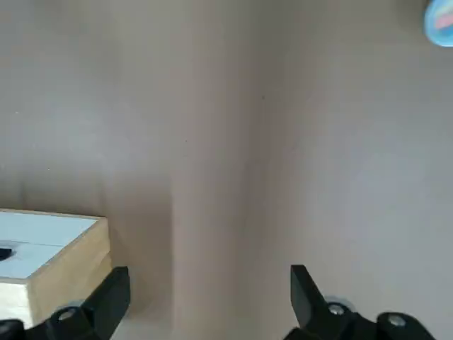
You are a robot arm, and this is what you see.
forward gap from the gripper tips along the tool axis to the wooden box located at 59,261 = 24.1 cm.
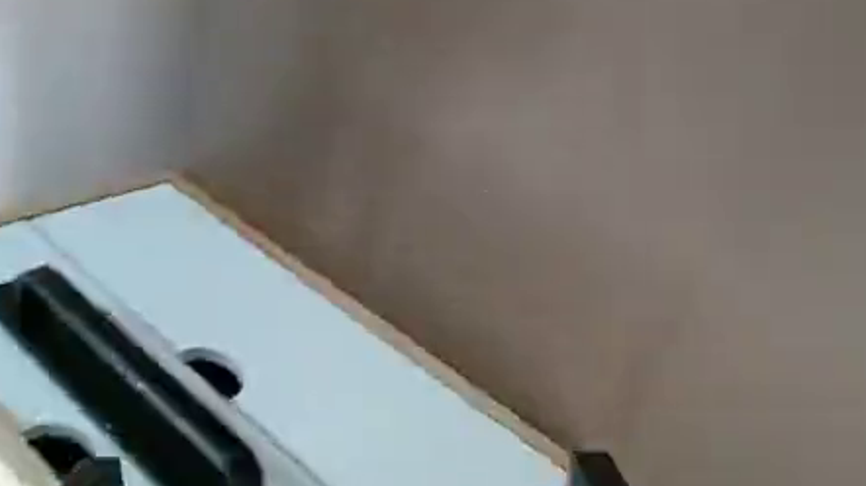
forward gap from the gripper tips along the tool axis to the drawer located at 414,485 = 17.0 cm.
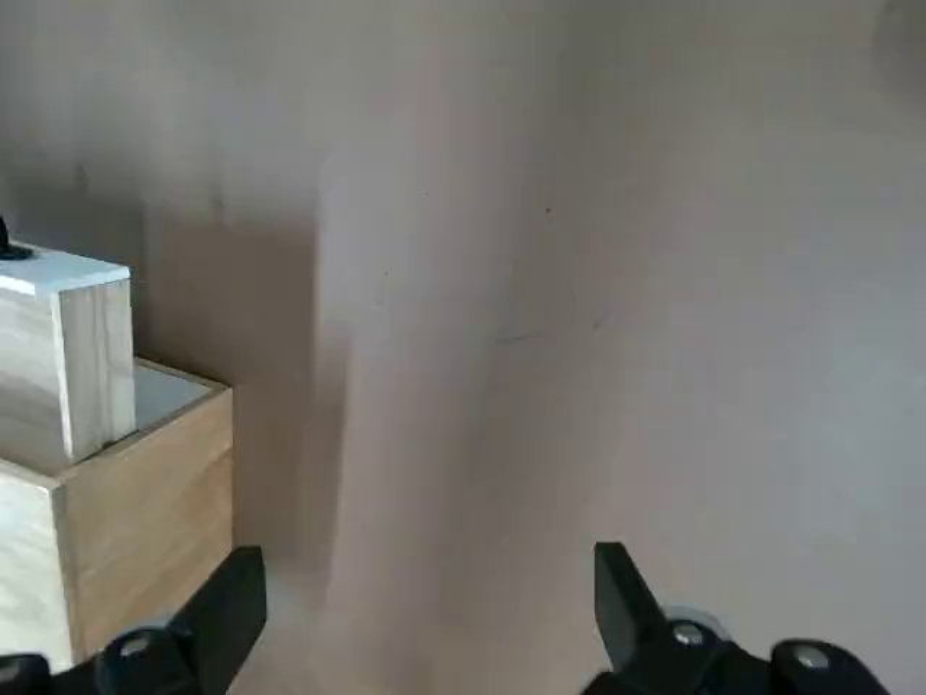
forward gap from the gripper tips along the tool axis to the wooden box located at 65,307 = 25.3 cm.
